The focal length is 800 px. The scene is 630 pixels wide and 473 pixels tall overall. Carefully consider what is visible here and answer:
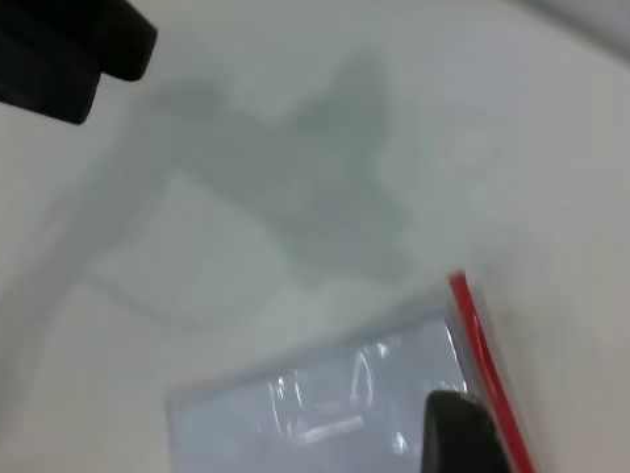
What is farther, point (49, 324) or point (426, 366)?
point (49, 324)

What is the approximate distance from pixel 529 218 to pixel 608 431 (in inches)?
5.10

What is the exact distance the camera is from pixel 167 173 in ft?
2.051

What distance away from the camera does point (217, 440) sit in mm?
529

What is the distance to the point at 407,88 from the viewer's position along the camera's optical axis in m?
0.561

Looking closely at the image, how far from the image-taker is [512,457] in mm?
452

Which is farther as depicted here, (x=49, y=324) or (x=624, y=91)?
(x=49, y=324)

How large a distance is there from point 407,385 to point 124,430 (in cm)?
21.0

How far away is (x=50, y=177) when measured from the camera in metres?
0.679

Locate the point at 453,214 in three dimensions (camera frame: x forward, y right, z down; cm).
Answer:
(51.5, 8.7, -1.4)

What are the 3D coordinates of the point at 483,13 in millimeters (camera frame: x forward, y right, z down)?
(557, 115, -152)

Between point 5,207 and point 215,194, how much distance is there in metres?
0.215

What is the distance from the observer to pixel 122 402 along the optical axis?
571mm

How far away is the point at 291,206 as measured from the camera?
566mm

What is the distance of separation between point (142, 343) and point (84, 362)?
0.053 metres

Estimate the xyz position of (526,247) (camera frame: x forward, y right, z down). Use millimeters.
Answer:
(488, 126, 6)

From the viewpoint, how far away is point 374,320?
51.2 cm

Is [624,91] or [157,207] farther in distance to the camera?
[157,207]

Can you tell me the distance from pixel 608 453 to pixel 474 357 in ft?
0.280

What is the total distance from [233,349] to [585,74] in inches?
11.36

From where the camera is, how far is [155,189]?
0.624m
